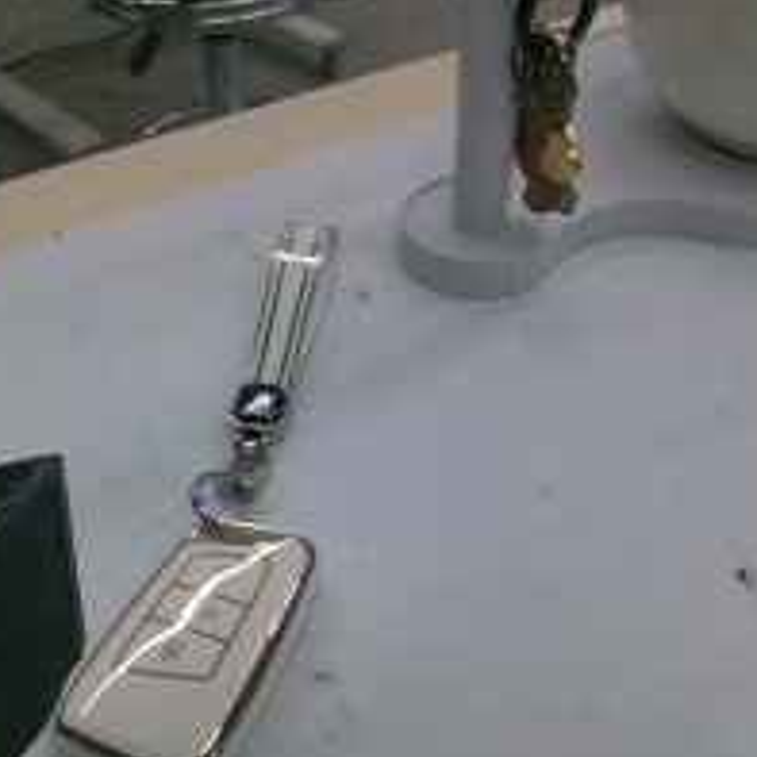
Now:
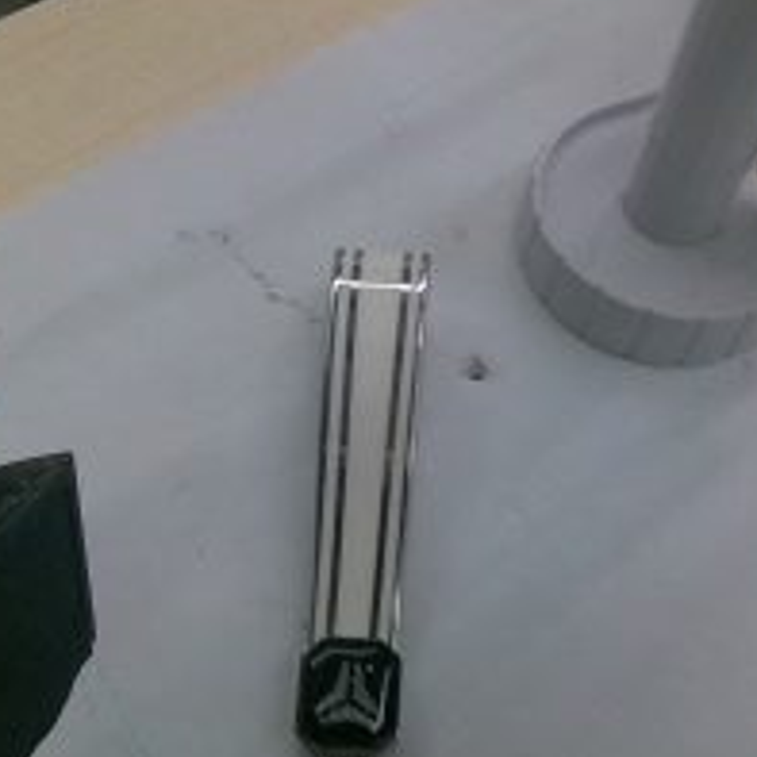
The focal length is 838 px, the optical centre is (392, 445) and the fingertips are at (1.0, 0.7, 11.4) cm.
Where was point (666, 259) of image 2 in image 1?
[470, 241]
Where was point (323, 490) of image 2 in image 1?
[259, 331]
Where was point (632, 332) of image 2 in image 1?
[446, 274]
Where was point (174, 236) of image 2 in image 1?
[207, 231]
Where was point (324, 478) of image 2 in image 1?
[260, 329]
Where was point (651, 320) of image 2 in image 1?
[454, 264]
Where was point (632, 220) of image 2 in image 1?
[454, 225]
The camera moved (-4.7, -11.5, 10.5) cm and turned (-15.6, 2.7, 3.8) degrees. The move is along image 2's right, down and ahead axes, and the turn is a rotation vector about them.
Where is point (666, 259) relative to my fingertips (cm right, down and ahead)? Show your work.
In image 1: (470, 241)
Lens distortion: small
Without the rotation = (470, 241) rotated by (15.6, -2.7, -3.8) degrees = (413, -28)
Shift in y = -28 - 259 = -287 px
Pixels from centre = -28 - 445 = -473 px
Depth = (focal length * move down - pixels from centre * move ahead) / shift = (838 * (-11.5) - (-473) * 10.5) / (-287) = (-9637 - (-4966.5)) / (-287) = -4670.5 / (-287) = 16.3 cm
Right of the camera = (x - centre x) * depth / focal length = (666 - 392) * 16.3 / 838 = 5.3 cm
Down from the camera = (y - centre y) * depth / focal length = (259 - 445) * 16.3 / 838 = -3.6 cm
From the fingertips = (right, down, depth) - fingertips = (5.3, -3.6, 16.3) - (1.0, 0.7, 11.4) = (4.3, -4.3, 4.9) cm
Between the fingers? no
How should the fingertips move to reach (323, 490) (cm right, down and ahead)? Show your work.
In image 1: (259, 331)
Lens distortion: small
Without the rotation = (259, 331) rotated by (15.6, -2.7, -3.8) degrees = (190, 93)
Shift in y = 93 - 490 = -397 px
Pixels from centre = 93 - 445 = -352 px
Depth = (focal length * move down - pixels from centre * move ahead) / shift = (838 * (-11.5) - (-352) * 10.5) / (-397) = (-9637 - (-3696)) / (-397) = -5941 / (-397) = 15.0 cm
Right of the camera = (x - centre x) * depth / focal length = (323 - 392) * 15.0 / 838 = -1.2 cm
Down from the camera = (y - centre y) * depth / focal length = (490 - 445) * 15.0 / 838 = 0.8 cm
From the fingertips = (right, down, depth) - fingertips = (-1.2, 0.8, 15.0) - (1.0, 0.7, 11.4) = (-2.2, 0.1, 3.6) cm
Between the fingers? no
